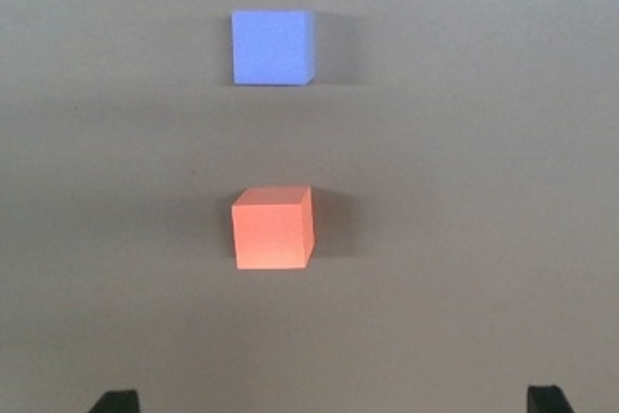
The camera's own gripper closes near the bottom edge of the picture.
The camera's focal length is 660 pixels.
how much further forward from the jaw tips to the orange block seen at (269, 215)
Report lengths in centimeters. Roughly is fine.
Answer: 41
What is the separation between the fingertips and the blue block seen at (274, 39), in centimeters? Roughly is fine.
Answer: 41
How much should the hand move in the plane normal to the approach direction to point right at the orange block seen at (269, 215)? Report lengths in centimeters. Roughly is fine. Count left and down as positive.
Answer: (8, 4)
